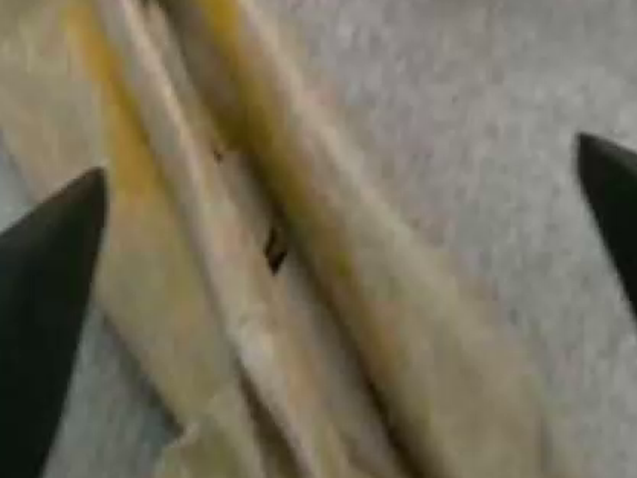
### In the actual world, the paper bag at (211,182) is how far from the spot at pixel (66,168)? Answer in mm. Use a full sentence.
Taking depth into account, the paper bag at (211,182) and the spot at pixel (66,168) are 42mm apart.

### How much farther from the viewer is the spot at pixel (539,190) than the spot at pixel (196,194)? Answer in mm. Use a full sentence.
The range offset of the spot at pixel (539,190) beyond the spot at pixel (196,194) is 53mm.

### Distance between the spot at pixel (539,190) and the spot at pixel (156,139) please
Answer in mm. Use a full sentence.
A straight line from the spot at pixel (539,190) to the spot at pixel (156,139) would be 102mm long.

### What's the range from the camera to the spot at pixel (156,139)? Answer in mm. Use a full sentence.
The scene depth at the spot at pixel (156,139) is 154mm.

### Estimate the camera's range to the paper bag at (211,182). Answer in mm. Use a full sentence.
The paper bag at (211,182) lies at roughly 148mm from the camera.

